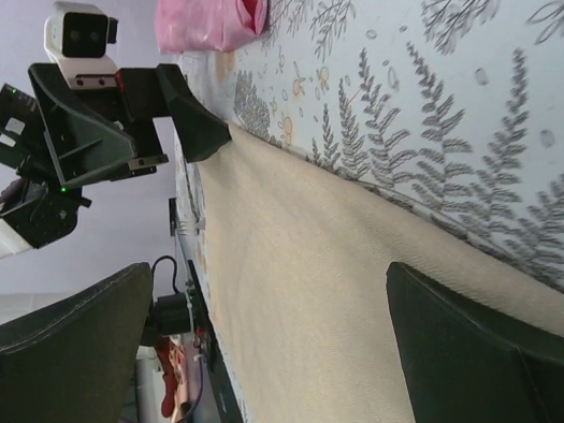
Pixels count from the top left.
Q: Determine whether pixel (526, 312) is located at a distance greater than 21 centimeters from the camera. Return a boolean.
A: False
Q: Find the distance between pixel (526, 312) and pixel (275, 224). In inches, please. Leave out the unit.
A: 7.3
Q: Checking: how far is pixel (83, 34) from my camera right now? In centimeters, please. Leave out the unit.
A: 37.0
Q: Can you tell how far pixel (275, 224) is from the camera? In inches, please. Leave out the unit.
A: 10.9
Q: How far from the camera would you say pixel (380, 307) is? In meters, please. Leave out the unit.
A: 0.165
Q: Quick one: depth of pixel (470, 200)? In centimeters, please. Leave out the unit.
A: 12.0
